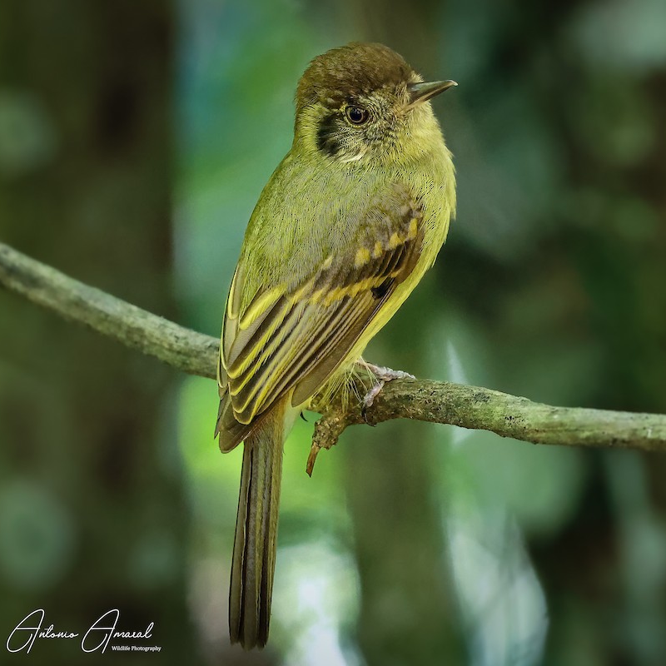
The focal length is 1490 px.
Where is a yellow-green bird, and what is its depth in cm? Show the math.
Location: (320, 278)
Edge pixels: (231, 637), (395, 53)
Size in the image = sqrt((395 - 231)^2 + (637 - 53)^2) = 607 px
True size: about 12.0 cm
Distance from the camera = focal length * true size / size in the image = 1490 * 12.0 / 607 = 29.5 cm
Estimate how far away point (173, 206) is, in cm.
34.6
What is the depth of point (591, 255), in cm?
33.9
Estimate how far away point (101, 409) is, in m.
0.346
